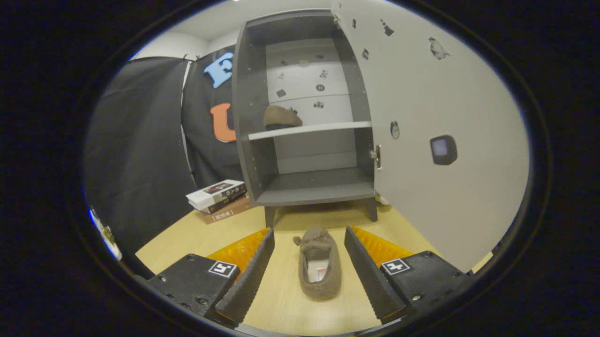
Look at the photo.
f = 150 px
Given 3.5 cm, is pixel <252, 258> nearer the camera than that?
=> no
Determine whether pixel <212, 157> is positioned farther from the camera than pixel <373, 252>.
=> yes
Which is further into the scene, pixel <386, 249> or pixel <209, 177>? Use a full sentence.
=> Between pixel <386, 249> and pixel <209, 177>, the greater distance from the camera belongs to pixel <209, 177>.
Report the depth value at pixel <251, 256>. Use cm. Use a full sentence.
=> From the viewpoint of this photo, pixel <251, 256> is 8.4 cm away.
